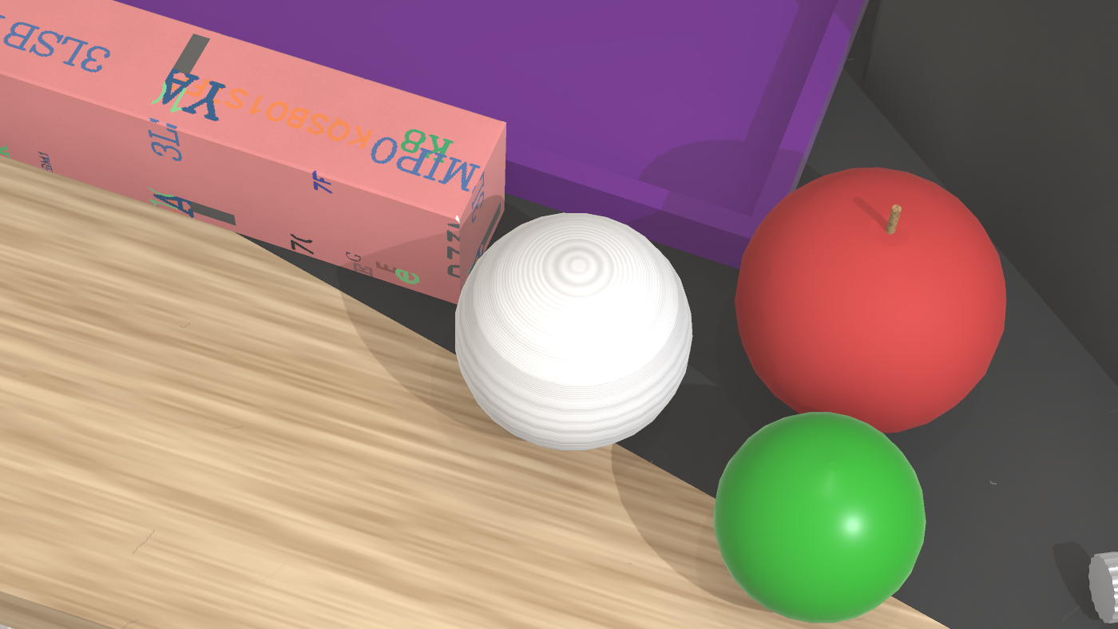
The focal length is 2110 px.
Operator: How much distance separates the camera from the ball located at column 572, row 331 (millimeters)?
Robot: about 559 millimetres
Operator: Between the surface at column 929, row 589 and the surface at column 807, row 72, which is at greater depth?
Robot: the surface at column 807, row 72
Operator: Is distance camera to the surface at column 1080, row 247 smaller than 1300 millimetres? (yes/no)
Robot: yes
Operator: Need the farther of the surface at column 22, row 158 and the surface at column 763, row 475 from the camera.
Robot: the surface at column 22, row 158
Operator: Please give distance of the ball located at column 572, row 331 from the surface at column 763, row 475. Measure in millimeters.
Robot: about 63 millimetres
